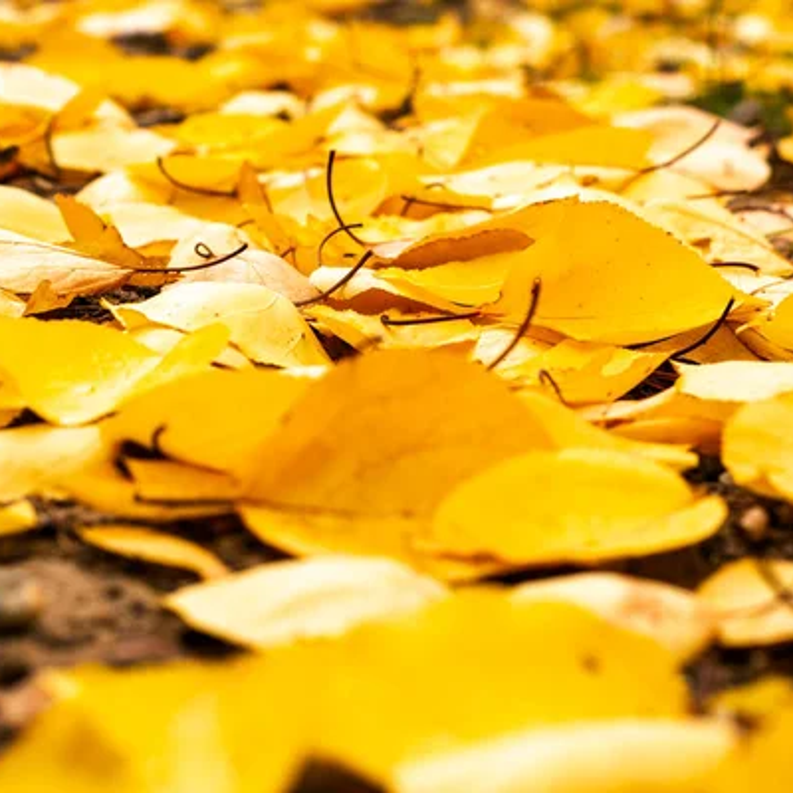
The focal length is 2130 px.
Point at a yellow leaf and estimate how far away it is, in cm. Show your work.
Position in the image: (381, 451)
Endpoints: (246, 518), (508, 391)
Span in pixels = √((508 − 246)² + (518 − 391)²) = 291 px
Physical span ≈ 5.4 cm
Depth = focal length × physical span ÷ span in pixels = 2130 × 5.4 ÷ 291 = 39.5 cm
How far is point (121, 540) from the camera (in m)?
0.392
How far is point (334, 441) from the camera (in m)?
0.393
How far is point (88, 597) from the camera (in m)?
0.382
